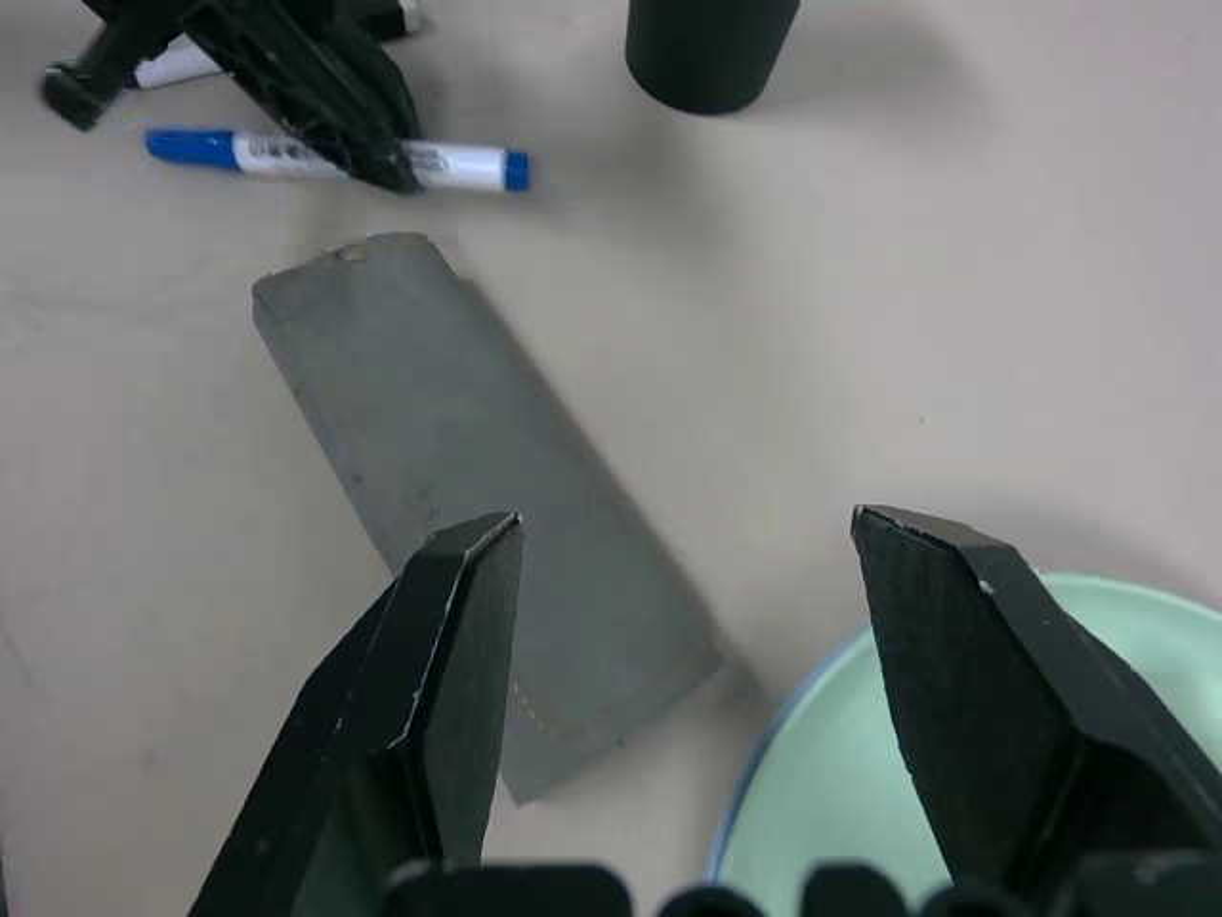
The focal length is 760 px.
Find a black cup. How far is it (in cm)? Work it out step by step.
Location: (701, 56)
Opposite edges: (627, 57), (776, 57)
Size in the image = 776 - 627 = 149 px
True size ≈ 5.2 cm
Depth = focal length * true size / size in the image = 760 * 5.2 / 149 = 26.5 cm
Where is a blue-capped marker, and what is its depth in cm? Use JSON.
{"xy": [493, 170], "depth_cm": 23.8}
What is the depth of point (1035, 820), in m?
0.07
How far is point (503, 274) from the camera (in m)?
0.24
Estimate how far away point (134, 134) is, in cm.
24.4
